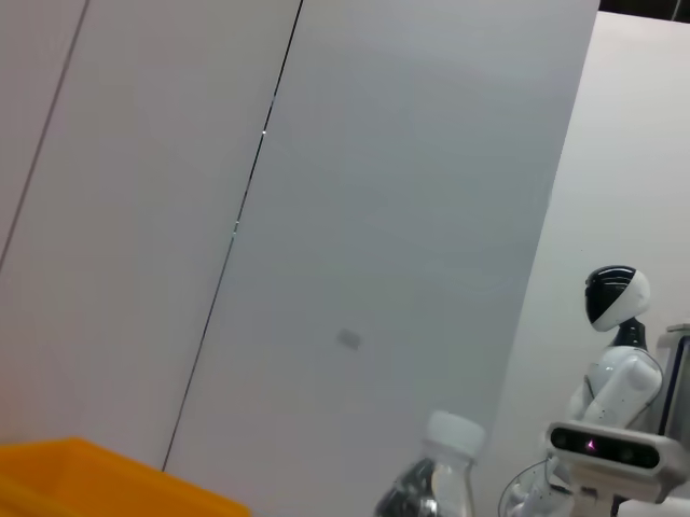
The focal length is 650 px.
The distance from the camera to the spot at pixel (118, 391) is 73 cm.
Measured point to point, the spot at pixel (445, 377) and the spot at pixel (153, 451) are 39 cm apart.
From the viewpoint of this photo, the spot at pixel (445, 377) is 85 cm away.
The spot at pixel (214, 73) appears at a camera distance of 75 cm.
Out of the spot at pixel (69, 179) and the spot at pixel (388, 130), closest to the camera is the spot at pixel (69, 179).
